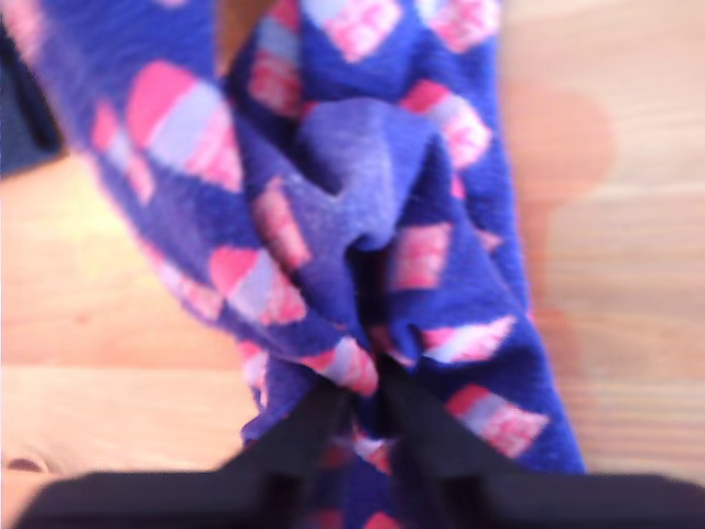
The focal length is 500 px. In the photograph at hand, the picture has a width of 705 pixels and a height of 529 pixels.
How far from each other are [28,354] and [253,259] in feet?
0.475

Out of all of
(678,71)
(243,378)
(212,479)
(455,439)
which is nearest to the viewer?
(212,479)

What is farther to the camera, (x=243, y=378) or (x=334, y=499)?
(x=243, y=378)

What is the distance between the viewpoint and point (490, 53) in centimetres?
11.3

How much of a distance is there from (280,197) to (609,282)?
0.269ft

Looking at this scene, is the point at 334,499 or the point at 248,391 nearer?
the point at 334,499

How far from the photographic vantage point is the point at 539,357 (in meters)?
0.112

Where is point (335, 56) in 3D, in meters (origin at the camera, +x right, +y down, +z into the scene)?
(-0.005, -0.047, 0.110)

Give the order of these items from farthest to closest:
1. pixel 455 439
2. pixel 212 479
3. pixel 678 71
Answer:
pixel 678 71 > pixel 455 439 > pixel 212 479

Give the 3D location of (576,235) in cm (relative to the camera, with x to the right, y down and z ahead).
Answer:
(5.3, -0.8, 12.2)

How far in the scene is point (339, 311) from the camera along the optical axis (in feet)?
0.322

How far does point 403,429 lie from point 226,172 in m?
0.058

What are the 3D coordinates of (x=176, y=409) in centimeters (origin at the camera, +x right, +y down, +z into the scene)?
(-6.2, 4.8, 17.0)

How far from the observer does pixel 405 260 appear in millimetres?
104

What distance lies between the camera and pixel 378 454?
11.8 centimetres

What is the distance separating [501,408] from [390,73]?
7.9 cm

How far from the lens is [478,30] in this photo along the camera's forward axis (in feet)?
0.368

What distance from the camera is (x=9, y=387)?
0.634 feet

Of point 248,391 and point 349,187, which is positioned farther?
point 248,391

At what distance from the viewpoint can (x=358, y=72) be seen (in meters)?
0.110

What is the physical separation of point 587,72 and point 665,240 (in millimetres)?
43

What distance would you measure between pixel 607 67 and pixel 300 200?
0.252ft

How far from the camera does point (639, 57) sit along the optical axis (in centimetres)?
11.1
